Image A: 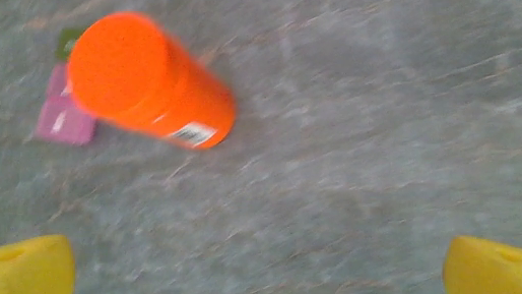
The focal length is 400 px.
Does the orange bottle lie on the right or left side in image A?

Left

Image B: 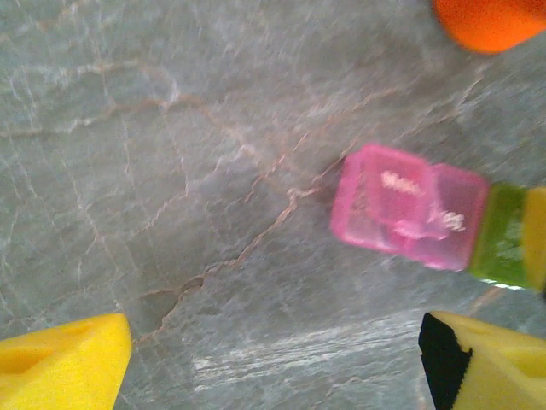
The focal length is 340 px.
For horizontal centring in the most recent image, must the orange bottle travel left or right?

Left

